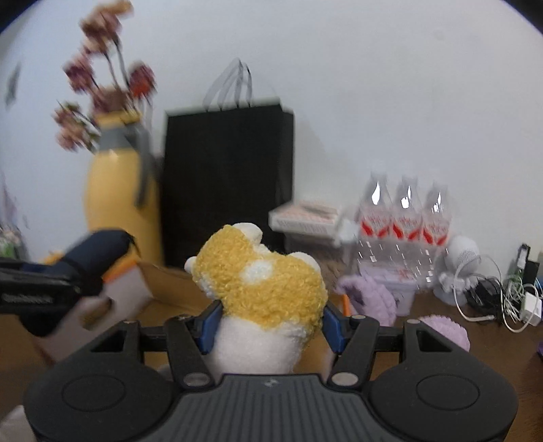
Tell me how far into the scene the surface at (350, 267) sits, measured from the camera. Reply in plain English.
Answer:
Approximately 416 mm.
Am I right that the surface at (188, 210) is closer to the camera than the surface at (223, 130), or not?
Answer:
no
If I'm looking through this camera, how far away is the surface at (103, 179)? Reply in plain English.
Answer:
It's roughly 325 mm from the lens.
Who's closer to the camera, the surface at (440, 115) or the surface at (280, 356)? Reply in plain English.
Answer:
Pretty sure it's the surface at (280, 356).
